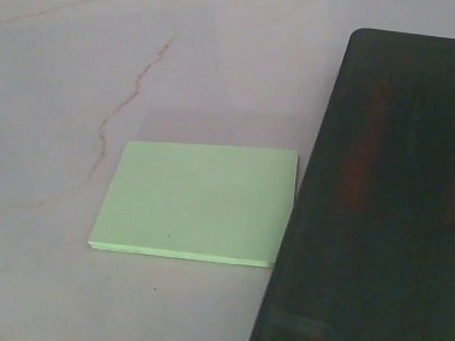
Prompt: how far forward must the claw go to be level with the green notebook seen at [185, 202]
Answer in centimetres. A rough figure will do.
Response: Along the tool axis, the green notebook seen at [185, 202] sits beyond the tool tip by 9 cm.

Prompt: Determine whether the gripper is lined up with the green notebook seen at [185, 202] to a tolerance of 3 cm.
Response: No

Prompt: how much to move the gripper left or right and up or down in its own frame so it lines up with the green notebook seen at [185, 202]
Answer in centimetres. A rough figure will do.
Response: The alignment correction needed for the green notebook seen at [185, 202] in the gripper's own frame is 2 cm left and 4 cm down.

